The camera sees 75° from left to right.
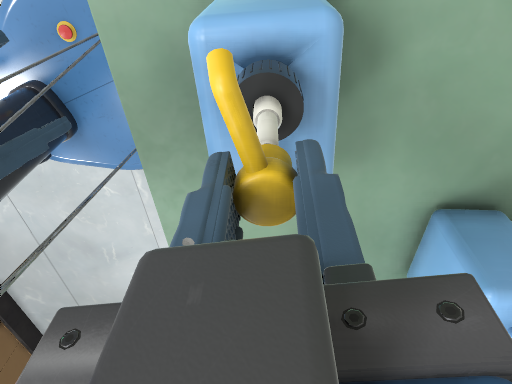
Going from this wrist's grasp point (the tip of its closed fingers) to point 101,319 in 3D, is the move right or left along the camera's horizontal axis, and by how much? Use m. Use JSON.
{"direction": "left", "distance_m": 0.040}

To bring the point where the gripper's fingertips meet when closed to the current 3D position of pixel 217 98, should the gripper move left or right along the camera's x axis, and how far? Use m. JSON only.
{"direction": "left", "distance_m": 0.019}

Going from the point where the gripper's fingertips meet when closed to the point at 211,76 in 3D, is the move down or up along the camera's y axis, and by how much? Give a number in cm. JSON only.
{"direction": "up", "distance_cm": 3.1}

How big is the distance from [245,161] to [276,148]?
0.03 metres

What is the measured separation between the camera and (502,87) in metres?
0.41

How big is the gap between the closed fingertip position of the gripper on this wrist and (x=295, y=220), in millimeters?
406

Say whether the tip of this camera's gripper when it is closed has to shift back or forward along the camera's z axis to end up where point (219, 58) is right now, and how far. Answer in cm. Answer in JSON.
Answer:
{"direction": "back", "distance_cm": 4.0}

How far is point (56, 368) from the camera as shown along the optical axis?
0.223 ft

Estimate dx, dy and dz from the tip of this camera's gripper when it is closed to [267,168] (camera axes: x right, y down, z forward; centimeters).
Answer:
(-0.1, 0.0, -2.3)

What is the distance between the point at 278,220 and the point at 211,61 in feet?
0.23

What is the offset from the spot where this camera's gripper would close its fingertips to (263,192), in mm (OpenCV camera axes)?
(-2, 10, -20)

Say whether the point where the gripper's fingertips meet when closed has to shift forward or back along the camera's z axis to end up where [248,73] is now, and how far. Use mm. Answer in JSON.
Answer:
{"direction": "forward", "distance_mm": 54}

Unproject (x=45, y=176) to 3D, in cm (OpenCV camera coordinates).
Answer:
(-90.2, -6.6, 142.7)

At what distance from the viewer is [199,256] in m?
0.06

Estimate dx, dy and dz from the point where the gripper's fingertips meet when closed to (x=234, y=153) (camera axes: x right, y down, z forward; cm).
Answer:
(-2.4, -2.3, 12.8)

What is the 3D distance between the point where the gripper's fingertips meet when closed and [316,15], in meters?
0.13

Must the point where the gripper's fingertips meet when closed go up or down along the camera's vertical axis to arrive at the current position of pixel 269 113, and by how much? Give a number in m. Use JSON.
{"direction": "up", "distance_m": 0.037}

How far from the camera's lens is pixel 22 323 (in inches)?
79.22

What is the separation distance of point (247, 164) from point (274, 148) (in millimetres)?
27

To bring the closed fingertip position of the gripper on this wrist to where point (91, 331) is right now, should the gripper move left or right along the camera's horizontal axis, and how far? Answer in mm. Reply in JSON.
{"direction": "left", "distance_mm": 42}
